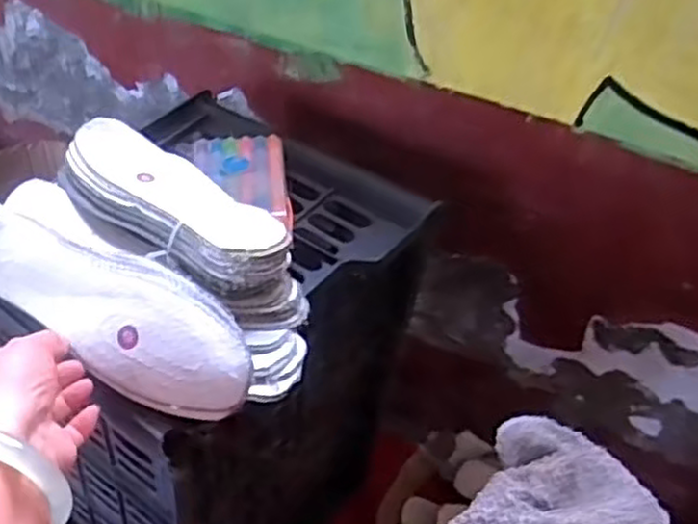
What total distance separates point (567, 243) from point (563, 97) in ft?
0.499

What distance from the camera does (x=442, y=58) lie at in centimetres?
74.7

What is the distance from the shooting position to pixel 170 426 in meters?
0.469

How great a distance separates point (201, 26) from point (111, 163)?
1.081 ft

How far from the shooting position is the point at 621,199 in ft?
2.473

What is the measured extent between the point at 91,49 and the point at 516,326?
2.056 ft

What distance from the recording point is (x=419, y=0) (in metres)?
0.728

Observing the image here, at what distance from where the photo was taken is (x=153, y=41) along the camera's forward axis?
88.8cm

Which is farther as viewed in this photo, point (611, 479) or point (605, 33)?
point (605, 33)

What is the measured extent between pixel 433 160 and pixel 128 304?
42.9 centimetres

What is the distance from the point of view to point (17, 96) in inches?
42.50

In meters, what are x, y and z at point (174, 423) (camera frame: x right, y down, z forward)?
(-0.114, 0.105, 0.470)

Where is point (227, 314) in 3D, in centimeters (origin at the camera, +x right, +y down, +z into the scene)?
(-8.0, 3.4, 47.8)

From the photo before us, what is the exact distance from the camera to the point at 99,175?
22.27 inches

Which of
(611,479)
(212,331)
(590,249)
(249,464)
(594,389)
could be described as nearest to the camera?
(611,479)

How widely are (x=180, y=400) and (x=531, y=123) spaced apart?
44.5 cm

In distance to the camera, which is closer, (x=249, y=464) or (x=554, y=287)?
(x=249, y=464)

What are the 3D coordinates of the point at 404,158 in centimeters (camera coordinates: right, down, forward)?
(5.1, -10.8, 83.0)

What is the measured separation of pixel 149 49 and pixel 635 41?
0.523 metres

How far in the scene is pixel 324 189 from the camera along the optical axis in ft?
2.276

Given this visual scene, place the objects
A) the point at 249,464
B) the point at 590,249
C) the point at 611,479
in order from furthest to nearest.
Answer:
the point at 590,249
the point at 249,464
the point at 611,479

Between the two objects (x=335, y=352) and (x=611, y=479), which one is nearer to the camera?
(x=611, y=479)

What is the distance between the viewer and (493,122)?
761mm
